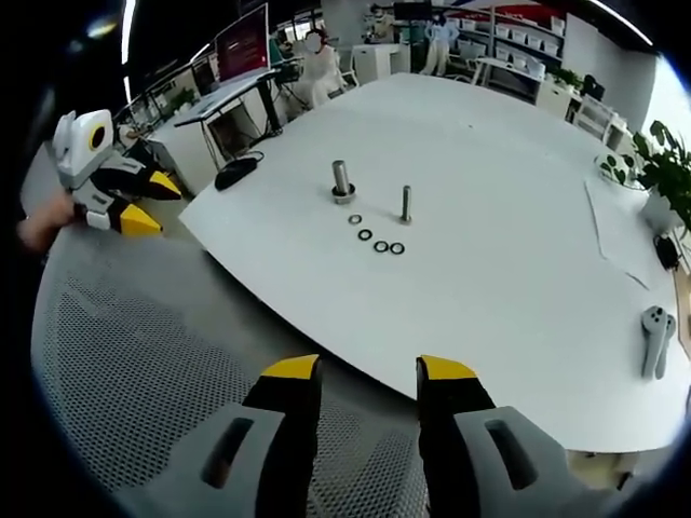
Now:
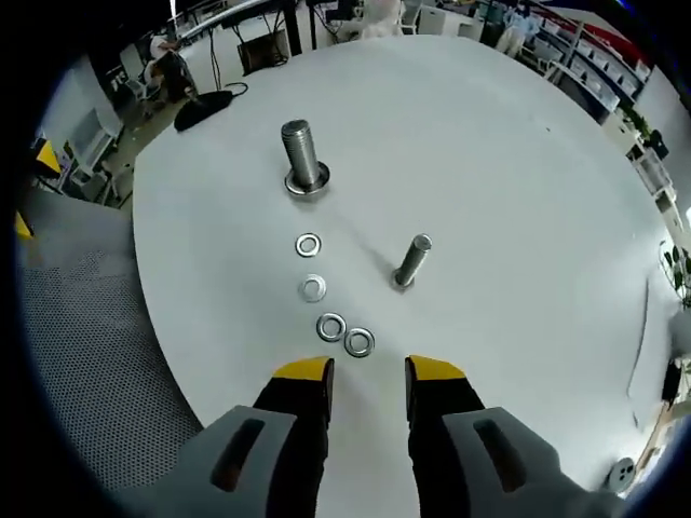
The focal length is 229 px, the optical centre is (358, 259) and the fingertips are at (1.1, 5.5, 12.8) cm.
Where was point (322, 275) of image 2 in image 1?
[367, 228]
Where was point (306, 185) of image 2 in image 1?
[344, 193]
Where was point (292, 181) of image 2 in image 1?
[336, 193]
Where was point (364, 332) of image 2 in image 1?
[399, 242]
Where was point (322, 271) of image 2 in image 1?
[366, 226]
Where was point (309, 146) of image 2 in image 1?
[344, 173]
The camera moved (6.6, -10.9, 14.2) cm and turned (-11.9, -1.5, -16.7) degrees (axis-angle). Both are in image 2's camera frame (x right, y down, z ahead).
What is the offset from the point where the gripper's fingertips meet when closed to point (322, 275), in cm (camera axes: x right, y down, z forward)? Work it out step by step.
In image 1: (367, 228)
Lens distortion: small
Corrected for the turn = (367, 228) rotated by (11.9, 1.5, 16.7) degrees = (390, 183)
Parallax in y = 183 - 275 = -92 px
Pixels from centre = 183 - 259 = -76 px
Depth = (focal length · move down - pixels from centre · move ahead) / parallax = (229 · (-10.9) - (-76) · 14.2) / (-92) = (-2496.1 - (-1079.2)) / (-92) = -1416.9 / (-92) = 15.4 cm
Right of the camera = (x - centre x) · depth / focal length = (322 - 358) · 15.4 / 229 = -2.4 cm
Down from the camera = (y - centre y) · depth / focal length = (275 - 259) · 15.4 / 229 = 1.1 cm
From the fingertips = (right, down, depth) - fingertips = (-2.4, 1.1, 15.4) - (1.1, 5.5, 12.8) = (-3.5, -4.4, 2.6) cm
Between the fingers? no
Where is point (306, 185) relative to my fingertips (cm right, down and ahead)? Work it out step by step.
In image 1: (344, 193)
Lens distortion: small
Corrected for the turn = (344, 193) rotated by (11.9, 1.5, 16.7) degrees = (378, 138)
Parallax in x = 378 - 306 = 72 px
Pixels from centre = 378 - 358 = 20 px
Depth = (focal length · move right - pixels from centre · move ahead) / parallax = (229 · 6.6 - 20 · 14.2) / 72 = (1511.4 - 284) / 72 = 1227.4 / 72 = 17.0 cm
Right of the camera ≈ -4.2 cm
Down from the camera ≈ -5.9 cm
From the fingertips = (right, down, depth) - fingertips = (-4.2, -5.9, 17.0) - (1.1, 5.5, 12.8) = (-5.3, -11.4, 4.2) cm
Between the fingers? no
